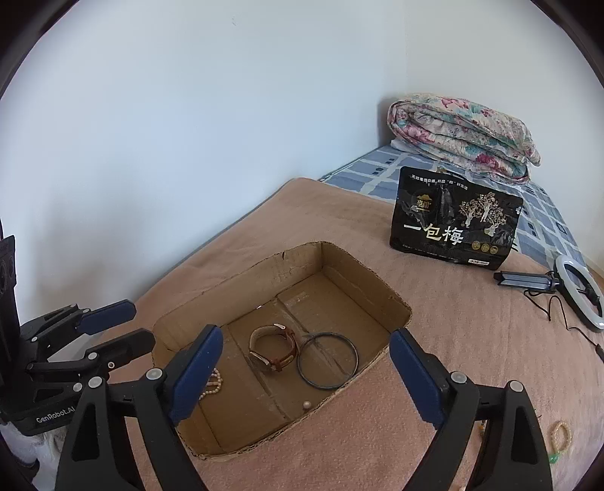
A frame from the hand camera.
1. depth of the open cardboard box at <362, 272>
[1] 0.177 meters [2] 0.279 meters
2
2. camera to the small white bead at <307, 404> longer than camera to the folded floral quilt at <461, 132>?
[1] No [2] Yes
1
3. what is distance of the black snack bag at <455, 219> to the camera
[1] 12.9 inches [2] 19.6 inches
1
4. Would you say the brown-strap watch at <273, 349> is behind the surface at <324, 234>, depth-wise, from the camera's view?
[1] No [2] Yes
1
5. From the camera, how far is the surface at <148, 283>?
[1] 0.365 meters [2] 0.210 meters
1
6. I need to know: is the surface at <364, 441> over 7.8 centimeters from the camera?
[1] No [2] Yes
2
